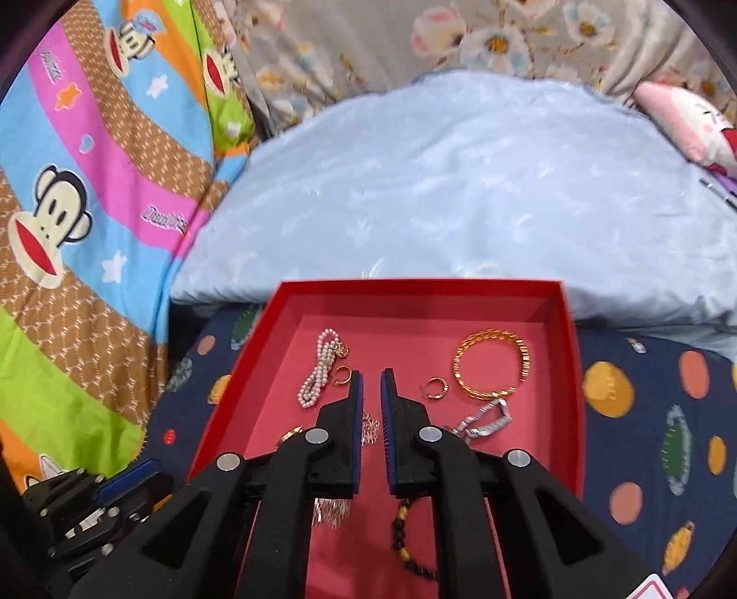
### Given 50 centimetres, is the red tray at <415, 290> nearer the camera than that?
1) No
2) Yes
2

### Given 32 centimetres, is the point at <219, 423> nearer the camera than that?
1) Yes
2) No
1

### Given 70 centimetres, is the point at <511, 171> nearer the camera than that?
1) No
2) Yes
2

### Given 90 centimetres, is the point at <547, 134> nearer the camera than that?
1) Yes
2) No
1

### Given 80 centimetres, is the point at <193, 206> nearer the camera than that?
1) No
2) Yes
2

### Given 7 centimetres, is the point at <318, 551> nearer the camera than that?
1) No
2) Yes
1

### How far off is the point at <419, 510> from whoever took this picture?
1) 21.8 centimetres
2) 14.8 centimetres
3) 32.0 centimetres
2

